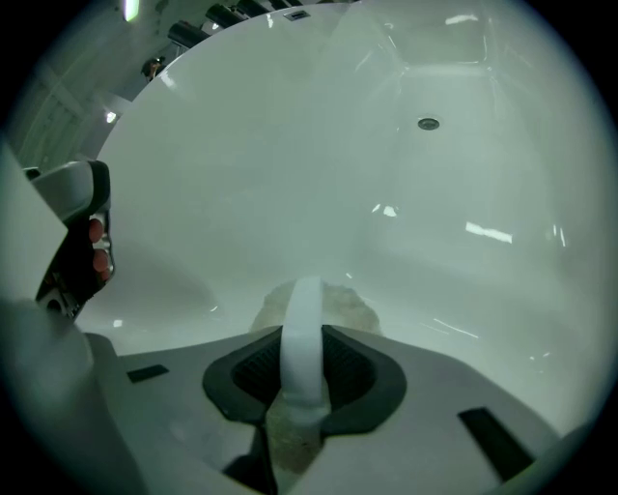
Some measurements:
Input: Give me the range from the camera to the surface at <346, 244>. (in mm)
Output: 290 mm
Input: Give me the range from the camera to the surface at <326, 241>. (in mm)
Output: 290 mm
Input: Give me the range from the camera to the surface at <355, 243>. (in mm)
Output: 289 mm
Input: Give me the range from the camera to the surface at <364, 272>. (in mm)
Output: 276 mm
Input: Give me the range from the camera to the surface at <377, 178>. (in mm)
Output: 306 mm
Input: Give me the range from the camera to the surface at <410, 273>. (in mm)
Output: 252 mm
